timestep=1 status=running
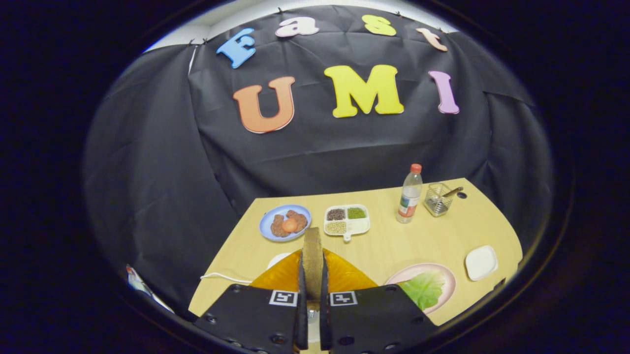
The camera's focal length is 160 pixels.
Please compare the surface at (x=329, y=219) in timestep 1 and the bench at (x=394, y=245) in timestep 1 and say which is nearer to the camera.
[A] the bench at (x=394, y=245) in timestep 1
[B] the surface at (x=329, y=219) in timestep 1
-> A
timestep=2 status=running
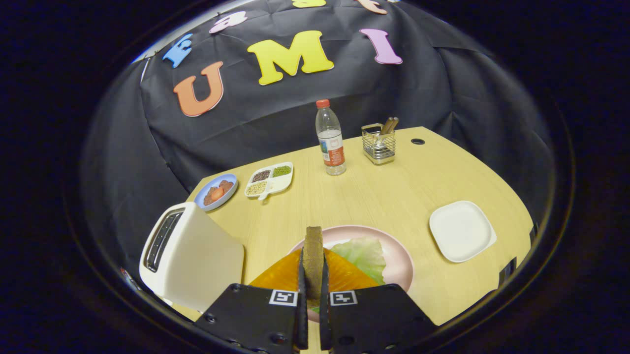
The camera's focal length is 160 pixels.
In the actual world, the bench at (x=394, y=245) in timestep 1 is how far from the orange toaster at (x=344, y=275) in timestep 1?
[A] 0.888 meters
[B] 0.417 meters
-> B
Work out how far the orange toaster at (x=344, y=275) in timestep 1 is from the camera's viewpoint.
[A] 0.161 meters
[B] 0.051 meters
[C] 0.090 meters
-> C
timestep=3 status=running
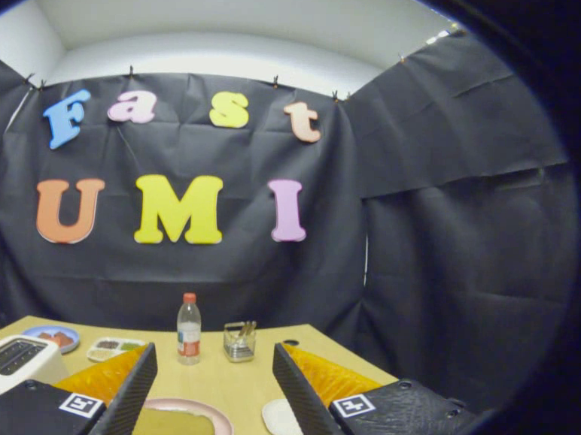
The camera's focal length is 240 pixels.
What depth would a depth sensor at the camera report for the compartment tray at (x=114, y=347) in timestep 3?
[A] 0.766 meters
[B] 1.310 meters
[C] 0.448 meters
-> C
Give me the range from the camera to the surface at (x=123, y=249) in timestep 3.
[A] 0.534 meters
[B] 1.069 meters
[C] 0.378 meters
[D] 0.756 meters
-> D
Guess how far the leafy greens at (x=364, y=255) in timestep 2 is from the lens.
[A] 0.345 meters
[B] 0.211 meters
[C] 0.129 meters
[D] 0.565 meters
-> B
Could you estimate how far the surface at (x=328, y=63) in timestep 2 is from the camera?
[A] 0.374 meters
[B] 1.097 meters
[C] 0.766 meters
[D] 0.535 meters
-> D
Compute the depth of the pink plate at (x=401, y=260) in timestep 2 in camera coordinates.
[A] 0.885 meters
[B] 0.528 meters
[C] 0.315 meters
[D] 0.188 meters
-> D
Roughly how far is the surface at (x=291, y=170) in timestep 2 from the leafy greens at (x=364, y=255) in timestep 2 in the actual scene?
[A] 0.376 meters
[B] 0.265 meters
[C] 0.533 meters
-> A
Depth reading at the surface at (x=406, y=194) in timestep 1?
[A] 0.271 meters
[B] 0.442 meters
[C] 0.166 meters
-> B
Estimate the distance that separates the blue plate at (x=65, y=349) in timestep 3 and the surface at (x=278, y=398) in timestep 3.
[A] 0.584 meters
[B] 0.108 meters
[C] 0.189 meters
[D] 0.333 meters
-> A
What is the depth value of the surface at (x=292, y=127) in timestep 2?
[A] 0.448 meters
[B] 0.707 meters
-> B
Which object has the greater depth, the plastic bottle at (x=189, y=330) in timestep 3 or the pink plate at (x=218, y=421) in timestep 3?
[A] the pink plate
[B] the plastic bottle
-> B
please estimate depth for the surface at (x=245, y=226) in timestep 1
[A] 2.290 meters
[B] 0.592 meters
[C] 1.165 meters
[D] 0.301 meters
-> B
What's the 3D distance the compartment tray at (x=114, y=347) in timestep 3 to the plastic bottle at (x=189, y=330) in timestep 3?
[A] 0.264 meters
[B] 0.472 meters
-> A
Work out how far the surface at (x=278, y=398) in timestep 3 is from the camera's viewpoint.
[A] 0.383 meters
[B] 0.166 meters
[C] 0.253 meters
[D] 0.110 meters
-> A
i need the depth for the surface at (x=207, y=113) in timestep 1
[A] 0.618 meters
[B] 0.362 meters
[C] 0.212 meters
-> A
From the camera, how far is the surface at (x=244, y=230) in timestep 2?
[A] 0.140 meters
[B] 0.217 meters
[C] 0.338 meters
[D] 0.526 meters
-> C
